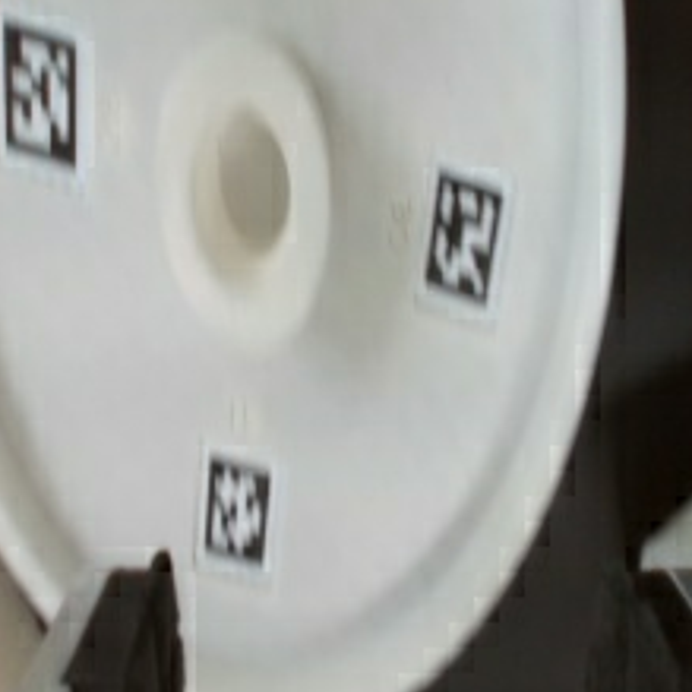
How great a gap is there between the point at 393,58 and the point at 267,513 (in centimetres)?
9.0

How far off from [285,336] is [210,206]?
31 millimetres

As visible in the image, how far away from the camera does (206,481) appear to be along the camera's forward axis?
162 mm

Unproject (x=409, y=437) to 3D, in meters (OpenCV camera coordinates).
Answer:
(0.020, 0.017, 0.161)

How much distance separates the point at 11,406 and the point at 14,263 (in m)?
0.026

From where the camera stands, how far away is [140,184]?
146 millimetres

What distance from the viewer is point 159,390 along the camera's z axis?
15.6 cm

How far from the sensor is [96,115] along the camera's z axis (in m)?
0.143

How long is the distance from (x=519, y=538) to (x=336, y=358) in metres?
0.071

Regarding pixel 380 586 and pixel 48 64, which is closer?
pixel 48 64

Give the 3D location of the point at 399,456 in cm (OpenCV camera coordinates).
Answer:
(1.8, 2.0, 16.2)

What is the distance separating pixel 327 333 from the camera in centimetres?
15.4

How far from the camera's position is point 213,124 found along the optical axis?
0.133 meters

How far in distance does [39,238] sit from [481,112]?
0.131 metres

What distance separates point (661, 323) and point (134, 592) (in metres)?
0.160

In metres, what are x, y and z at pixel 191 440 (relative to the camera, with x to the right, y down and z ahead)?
(-0.049, 0.017, 0.159)

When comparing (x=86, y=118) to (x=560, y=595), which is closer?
(x=86, y=118)

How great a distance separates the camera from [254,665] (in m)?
0.175

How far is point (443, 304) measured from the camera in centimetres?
15.3

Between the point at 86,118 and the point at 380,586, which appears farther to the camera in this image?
the point at 380,586

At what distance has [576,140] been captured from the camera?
0.464 ft
